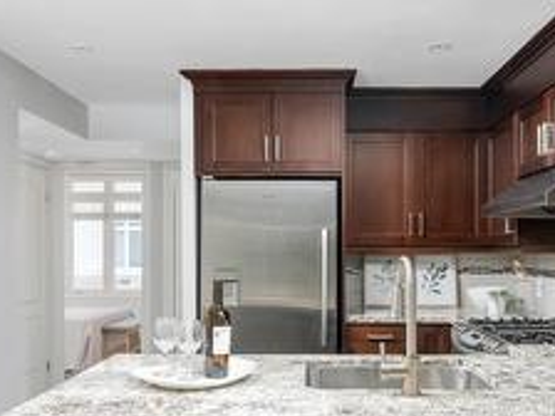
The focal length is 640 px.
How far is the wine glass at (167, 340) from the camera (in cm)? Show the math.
Opposite edges: (168, 316), (165, 357)
Real span ≈ 13.5 cm
Span in pixels = sqrt((168 - 165)^2 + (357 - 316)^2) = 41 px
Depth = focal length * real span / span in pixels = 640 * 13.5 / 41 = 210.7 cm
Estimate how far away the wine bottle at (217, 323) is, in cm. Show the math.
Opposite edges: (219, 280), (217, 378)
Real span ≈ 30.4 cm
Span in pixels = sqrt((219 - 217)^2 + (378 - 280)^2) = 98 px
Depth = focal length * real span / span in pixels = 640 * 30.4 / 98 = 198.5 cm
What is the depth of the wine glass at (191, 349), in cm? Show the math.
Opposite edges: (192, 319), (190, 373)
Real span ≈ 18.1 cm
Span in pixels = sqrt((192 - 190)^2 + (373 - 319)^2) = 54 px
Depth = focal length * real span / span in pixels = 640 * 18.1 / 54 = 214.5 cm
